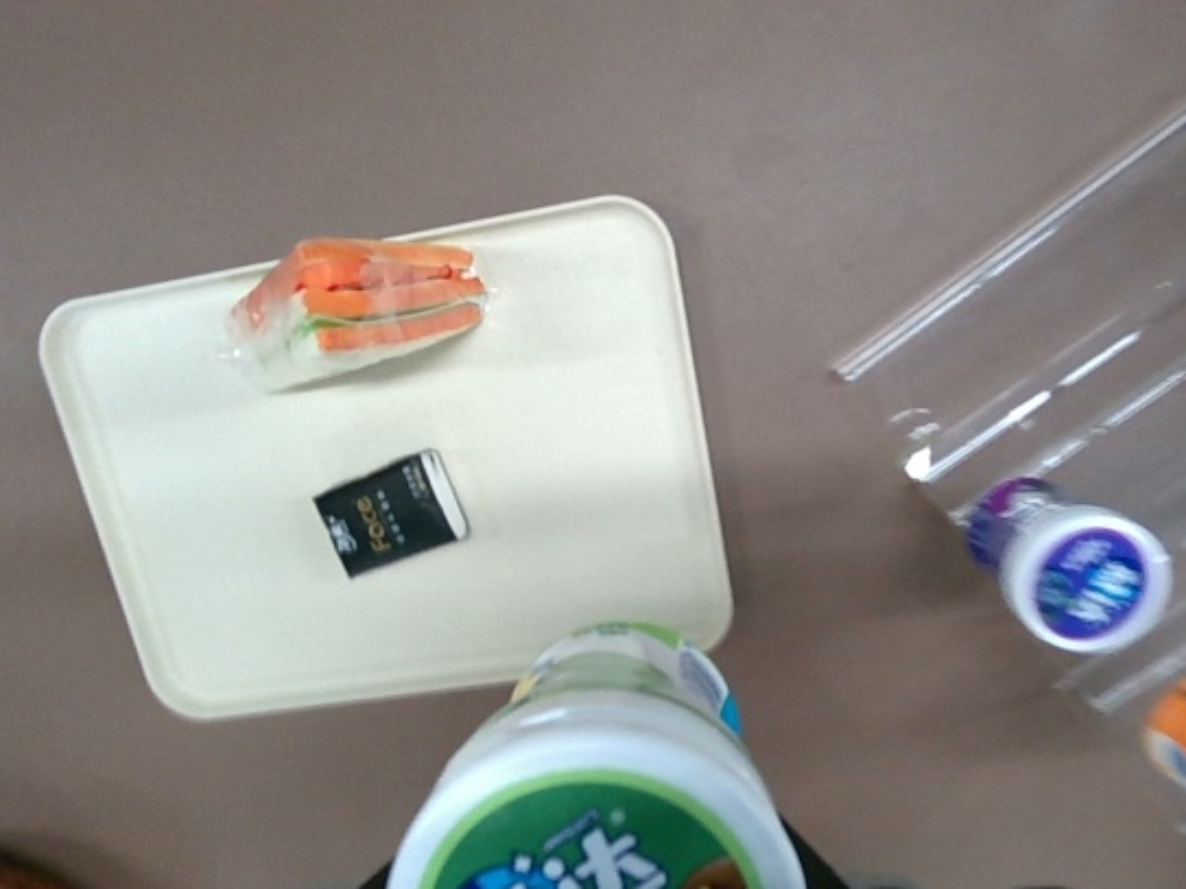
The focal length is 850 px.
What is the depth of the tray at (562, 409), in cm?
53.5
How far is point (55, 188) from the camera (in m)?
0.481
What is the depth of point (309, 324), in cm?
37.8
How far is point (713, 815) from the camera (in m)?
0.107
